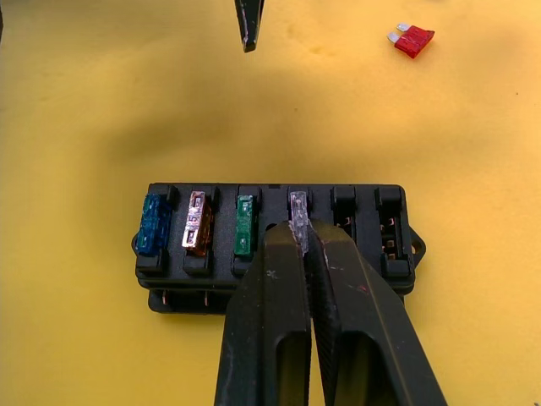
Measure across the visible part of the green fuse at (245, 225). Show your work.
Real span ≈ 2.2 cm
Opposite edges: (243, 256), (247, 196)
Span in pixels = √((247 - 243)² + (256 - 196)²) = 60 px
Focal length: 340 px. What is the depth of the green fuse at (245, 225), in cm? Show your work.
Depth = focal length × real span / span in pixels = 340 × 2.2 / 60 = 12.5 cm
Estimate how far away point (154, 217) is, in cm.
12.0
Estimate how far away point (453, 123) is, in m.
0.159
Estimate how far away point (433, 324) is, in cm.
12.6
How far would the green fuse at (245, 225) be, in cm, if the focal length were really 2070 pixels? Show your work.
Depth = focal length × real span / span in pixels = 2070 × 2.2 / 60 = 75.9 cm
